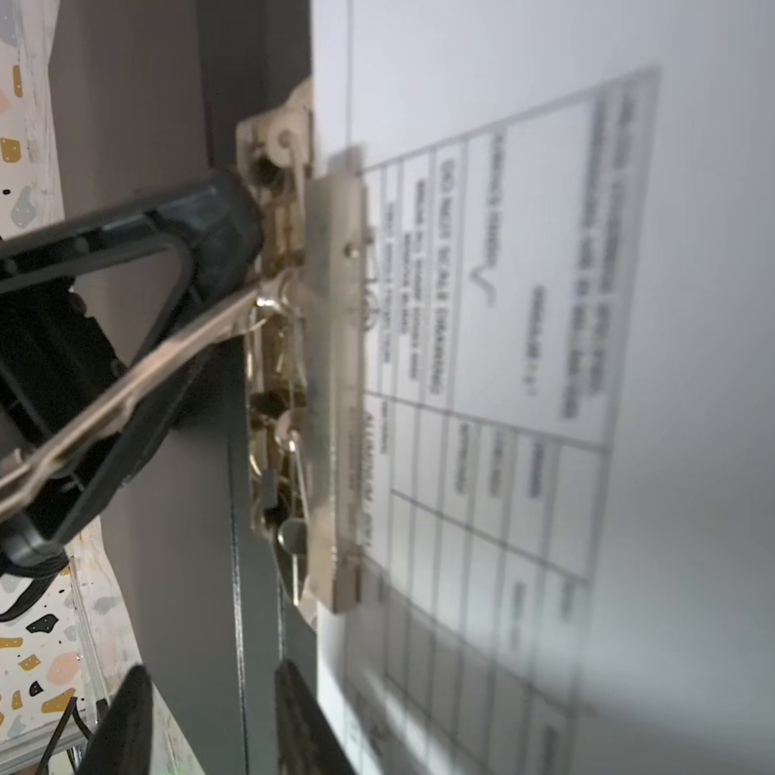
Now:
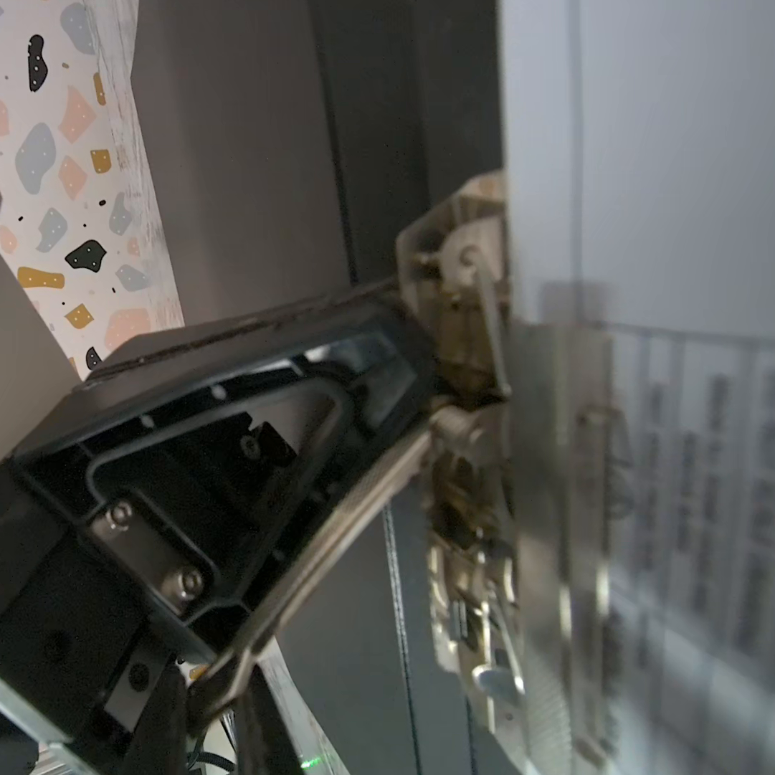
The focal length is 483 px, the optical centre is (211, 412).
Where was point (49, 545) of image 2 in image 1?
out of view
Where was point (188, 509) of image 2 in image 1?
[42, 385]
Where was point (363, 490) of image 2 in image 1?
[192, 328]
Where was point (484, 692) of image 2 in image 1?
[289, 553]
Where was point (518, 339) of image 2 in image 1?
[315, 197]
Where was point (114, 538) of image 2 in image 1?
out of view
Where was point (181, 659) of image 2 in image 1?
[18, 544]
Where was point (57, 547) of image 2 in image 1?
out of view
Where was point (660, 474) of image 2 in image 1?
[392, 275]
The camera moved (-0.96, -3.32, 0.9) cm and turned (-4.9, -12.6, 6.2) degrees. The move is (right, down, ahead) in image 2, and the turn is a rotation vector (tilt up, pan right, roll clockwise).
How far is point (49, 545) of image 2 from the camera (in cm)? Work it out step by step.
Match in image 1: out of view, so can't triangulate
Estimated depth ≈ 10.1 cm
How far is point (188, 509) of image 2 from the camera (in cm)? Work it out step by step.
Match in image 1: (42, 385)
Lens distortion: small
With the camera's turn undone = (42, 385) rotated by (4.9, 12.6, -6.2) degrees = (150, 358)
Parallax in y = 358 - 509 = -151 px
Pixels from centre = 358 - 412 = -54 px
Depth = (focal length × move down - pixels from centre × move ahead) / parallax = (483 × (-3.32) - (-54) × 0.9) / (-151) = (-1603.56 - (-48.6)) / (-151) = -1554.96 / (-151) = 10.3 cm
